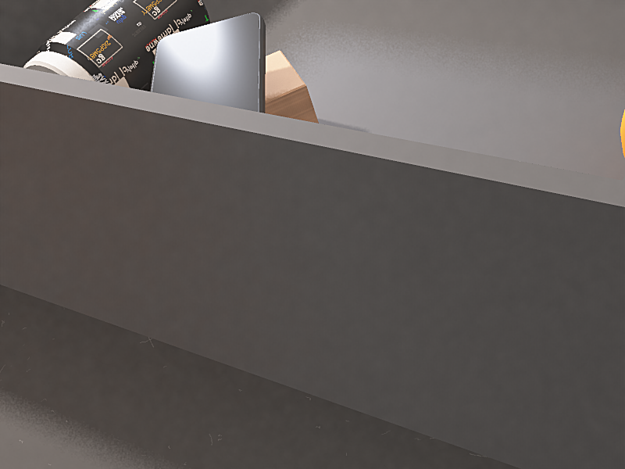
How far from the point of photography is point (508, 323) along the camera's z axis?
486 millimetres

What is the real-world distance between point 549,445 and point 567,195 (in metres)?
0.149

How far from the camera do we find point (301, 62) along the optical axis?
0.866 m

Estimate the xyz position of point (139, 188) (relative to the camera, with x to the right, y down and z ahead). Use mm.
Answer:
(-82, -22, 587)

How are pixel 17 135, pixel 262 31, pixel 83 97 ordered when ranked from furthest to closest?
pixel 262 31 → pixel 17 135 → pixel 83 97

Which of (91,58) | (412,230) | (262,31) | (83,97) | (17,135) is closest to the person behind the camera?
(412,230)

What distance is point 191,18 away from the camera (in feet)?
2.826

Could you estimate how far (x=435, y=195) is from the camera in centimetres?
46.1

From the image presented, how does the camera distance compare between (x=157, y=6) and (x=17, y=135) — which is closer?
(x=17, y=135)

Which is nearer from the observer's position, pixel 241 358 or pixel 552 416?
pixel 552 416

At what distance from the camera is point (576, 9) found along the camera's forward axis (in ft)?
2.694

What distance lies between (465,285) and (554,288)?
4.2 cm

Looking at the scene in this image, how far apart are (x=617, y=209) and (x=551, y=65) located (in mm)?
386

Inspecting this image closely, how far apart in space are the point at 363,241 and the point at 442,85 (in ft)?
1.021

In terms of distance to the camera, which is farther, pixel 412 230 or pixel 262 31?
pixel 262 31

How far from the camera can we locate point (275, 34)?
2.977ft

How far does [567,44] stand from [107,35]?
0.985 feet

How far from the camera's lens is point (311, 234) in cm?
52.6

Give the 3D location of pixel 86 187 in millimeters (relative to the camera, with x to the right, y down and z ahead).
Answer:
(-112, -23, 618)

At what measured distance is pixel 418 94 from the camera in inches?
31.34

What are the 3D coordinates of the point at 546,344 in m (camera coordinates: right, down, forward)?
(0.090, 0.042, 0.481)

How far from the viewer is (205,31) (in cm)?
75.9

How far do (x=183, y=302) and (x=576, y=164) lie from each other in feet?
0.771
